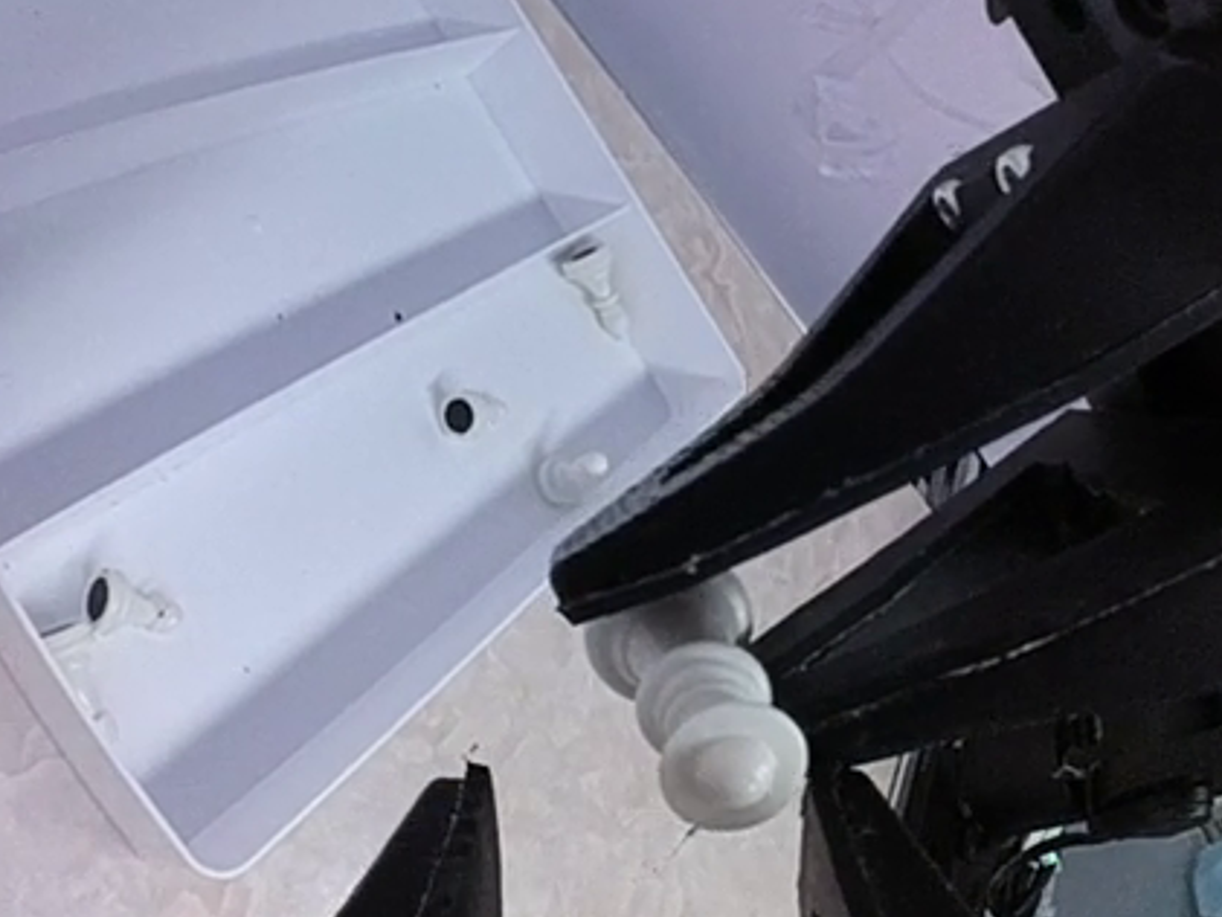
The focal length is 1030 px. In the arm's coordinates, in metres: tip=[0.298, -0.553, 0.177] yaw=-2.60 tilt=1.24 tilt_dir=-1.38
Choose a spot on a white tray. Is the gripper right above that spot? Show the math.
White tray: pixel (187, 169)
Spot straight below the gripper: (158, 858)
Error right in the image ≈ -0.028 m (as if seen from straight overhead; perspective puts the point's pixel right of the landing spot)
Error up in the image ≈ 0.187 m
Image right, in the arm's axes = (cos(yaw), sin(yaw)) = (cos(-2.60), sin(-2.60)) = (-0.857, -0.516)
Image up, in the arm's axes = (-sin(yaw), cos(yaw)) = (0.516, -0.857)
Move = error right × image right + error up × image up = -0.028 × (-0.857, -0.516) + 0.187 × (0.516, -0.857) = (0.120, -0.146) m
Goal = tip + move = (0.298, -0.553) + (0.120, -0.146) = (0.418, -0.699) m
Distance to move = √(0.120² + (-0.146)²) = 0.189 m
Lined up (within 0.02 m)? 0.189 ≥ 0.02, so no
